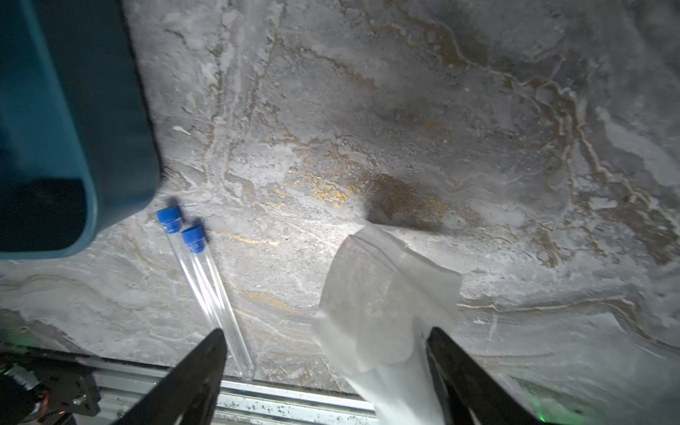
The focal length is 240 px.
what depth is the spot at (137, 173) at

It's 17.2 cm away.

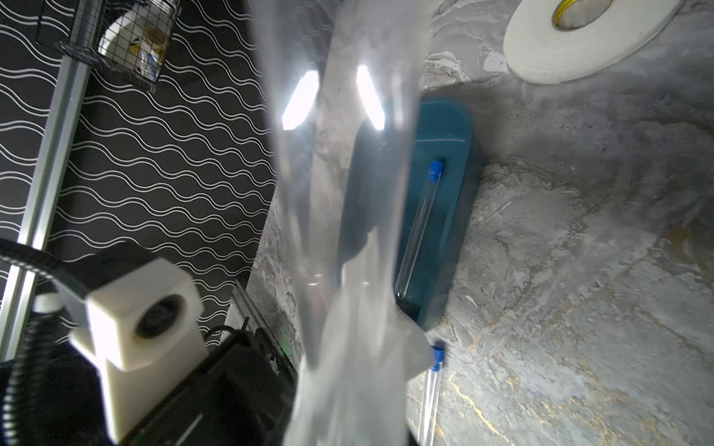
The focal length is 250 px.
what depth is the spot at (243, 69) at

It's 59.4 cm away.

